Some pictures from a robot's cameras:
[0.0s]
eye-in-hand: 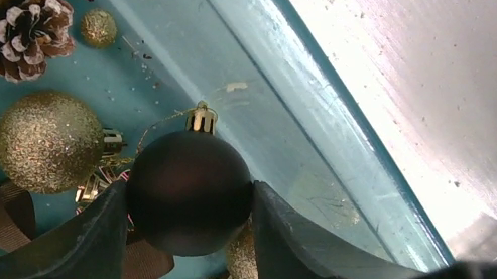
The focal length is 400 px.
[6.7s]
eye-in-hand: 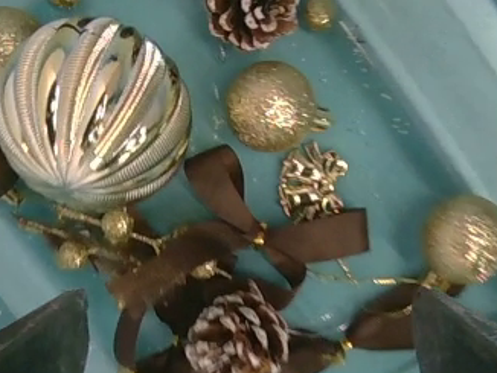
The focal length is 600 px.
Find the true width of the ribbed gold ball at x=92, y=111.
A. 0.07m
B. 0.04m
A.
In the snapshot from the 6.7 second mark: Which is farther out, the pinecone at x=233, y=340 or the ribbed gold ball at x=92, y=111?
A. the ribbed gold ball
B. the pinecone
B.
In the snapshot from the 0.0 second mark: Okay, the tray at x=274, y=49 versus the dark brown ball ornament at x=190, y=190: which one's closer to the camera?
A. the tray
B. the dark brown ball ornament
B.
